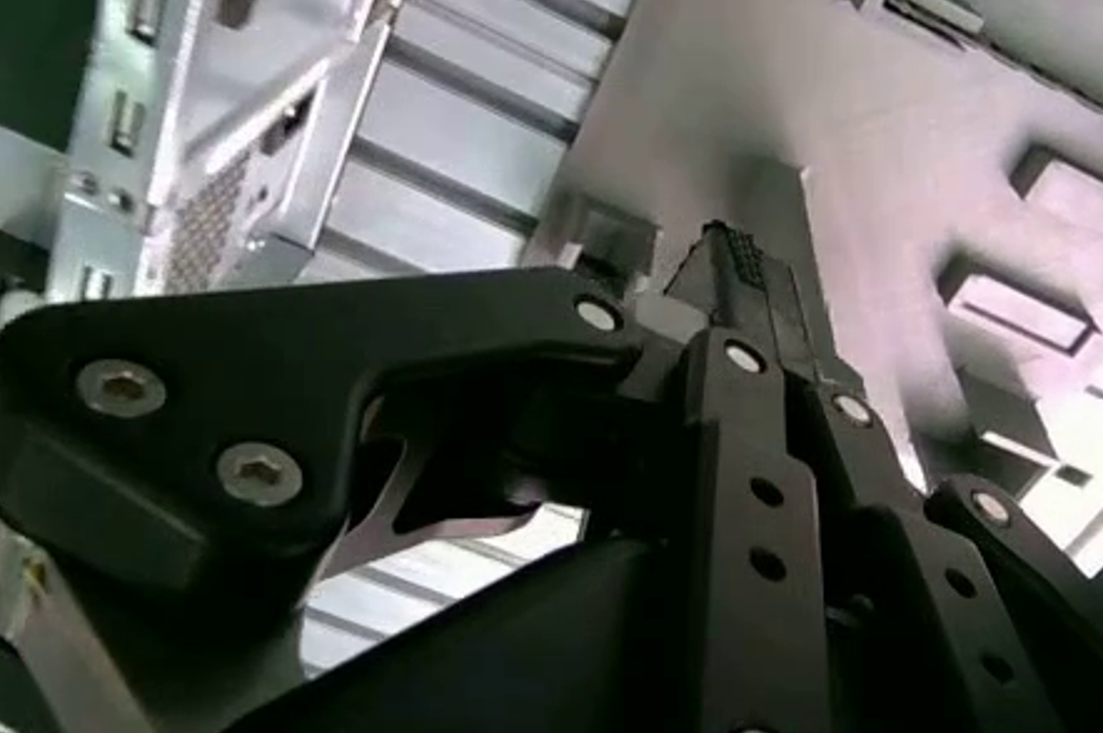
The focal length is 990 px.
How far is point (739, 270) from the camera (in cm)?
15.8
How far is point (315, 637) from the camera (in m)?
0.486
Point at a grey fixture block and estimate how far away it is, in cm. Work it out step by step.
Position in the image: (981, 297)
Edges: (944, 280), (1087, 345)
Apparent size = √((1087 - 944)² + (345 - 280)²) = 157 px
True size ≈ 6.0 cm
Depth = focal length × true size / apparent size = 990 × 6.0 / 157 = 37.8 cm
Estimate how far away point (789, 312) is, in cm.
15.6
